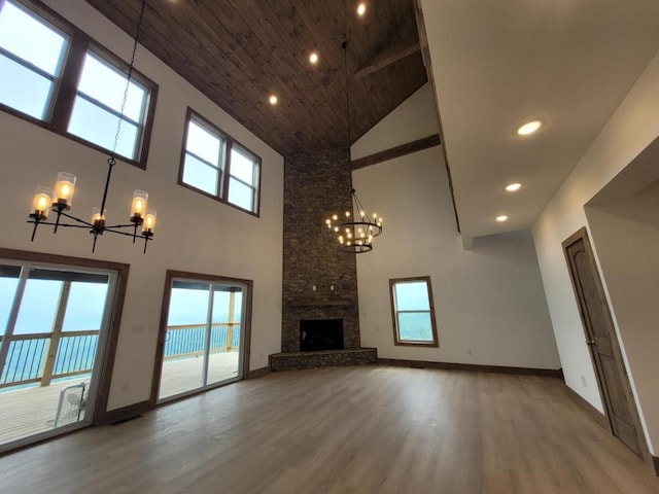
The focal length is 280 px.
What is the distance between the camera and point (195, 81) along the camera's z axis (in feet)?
18.3

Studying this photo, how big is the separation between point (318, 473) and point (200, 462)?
1.16 m

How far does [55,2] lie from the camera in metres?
3.74

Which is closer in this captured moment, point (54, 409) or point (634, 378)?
point (634, 378)

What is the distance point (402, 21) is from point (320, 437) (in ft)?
25.4

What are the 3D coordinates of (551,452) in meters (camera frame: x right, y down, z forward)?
(2.17, 2.01, 2.70)

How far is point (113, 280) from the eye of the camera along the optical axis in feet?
13.1

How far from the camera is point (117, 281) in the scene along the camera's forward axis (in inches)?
157

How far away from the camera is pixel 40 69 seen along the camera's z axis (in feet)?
11.8

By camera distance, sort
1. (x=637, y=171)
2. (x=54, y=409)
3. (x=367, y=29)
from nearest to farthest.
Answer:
(x=637, y=171), (x=54, y=409), (x=367, y=29)

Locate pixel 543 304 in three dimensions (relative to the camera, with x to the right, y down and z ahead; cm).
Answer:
(444, 119, 575)

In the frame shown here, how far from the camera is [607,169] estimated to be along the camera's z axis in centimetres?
235

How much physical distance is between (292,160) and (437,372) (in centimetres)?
682

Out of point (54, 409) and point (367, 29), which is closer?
point (54, 409)

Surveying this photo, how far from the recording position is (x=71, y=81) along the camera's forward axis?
3818 millimetres

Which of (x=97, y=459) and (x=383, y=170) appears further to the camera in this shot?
(x=383, y=170)

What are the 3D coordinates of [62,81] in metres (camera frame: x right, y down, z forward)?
(-3.61, -2.24, 3.74)

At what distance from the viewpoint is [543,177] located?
3.09 meters

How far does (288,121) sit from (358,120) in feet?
6.81

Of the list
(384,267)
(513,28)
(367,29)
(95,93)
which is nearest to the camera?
(513,28)

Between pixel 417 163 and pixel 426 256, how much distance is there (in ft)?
8.52

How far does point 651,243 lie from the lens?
2.59 m

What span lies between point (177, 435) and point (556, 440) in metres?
4.20
